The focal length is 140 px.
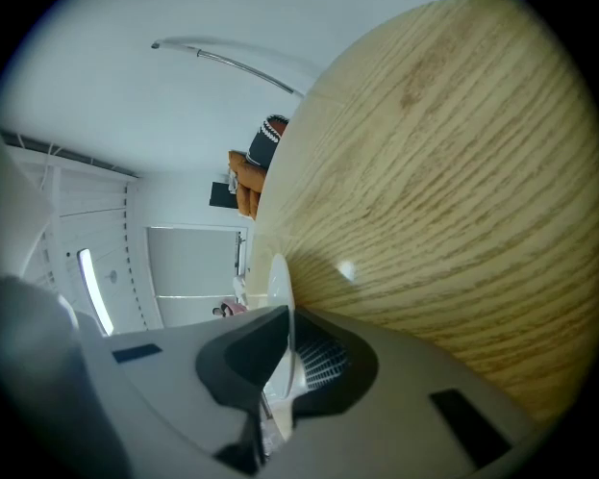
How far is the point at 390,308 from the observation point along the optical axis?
64mm

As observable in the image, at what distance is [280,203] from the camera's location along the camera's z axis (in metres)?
0.212

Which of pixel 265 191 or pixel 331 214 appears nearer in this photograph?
pixel 331 214

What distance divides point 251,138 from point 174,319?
449.8cm

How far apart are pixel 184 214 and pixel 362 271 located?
3.343 metres

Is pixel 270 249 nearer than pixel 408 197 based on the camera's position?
No

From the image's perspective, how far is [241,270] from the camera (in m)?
3.360

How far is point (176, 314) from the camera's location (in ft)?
9.139

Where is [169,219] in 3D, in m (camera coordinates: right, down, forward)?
(-2.599, -0.386, 2.289)

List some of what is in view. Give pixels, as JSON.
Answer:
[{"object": "plate", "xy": [280, 283]}]

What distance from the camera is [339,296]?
9.6 cm

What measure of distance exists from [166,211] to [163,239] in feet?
2.099

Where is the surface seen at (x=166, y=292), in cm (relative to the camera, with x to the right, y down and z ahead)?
(-315.7, 130.0, 260.0)

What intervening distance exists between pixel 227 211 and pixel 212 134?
219.4 centimetres

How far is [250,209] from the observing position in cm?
166.9

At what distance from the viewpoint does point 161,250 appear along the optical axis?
2373 millimetres

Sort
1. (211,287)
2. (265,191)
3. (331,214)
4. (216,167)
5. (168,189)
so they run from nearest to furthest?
(331,214), (265,191), (216,167), (168,189), (211,287)

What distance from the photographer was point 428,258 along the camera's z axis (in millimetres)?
50
